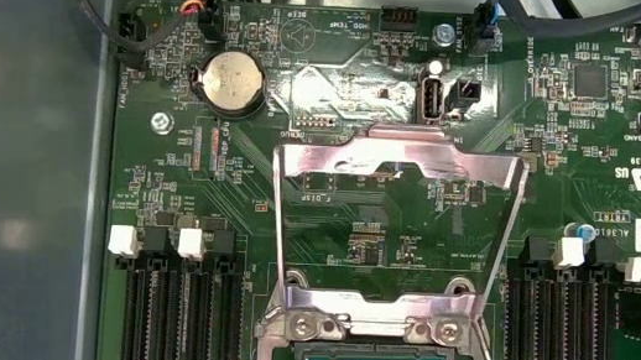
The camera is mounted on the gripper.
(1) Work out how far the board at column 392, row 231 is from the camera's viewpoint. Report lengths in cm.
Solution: 16.4 centimeters
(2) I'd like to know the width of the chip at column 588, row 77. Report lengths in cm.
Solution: 1.1 centimeters
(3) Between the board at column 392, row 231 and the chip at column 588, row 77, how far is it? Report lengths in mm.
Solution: 87 millimeters
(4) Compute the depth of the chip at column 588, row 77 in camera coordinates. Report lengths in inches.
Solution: 6.7 inches
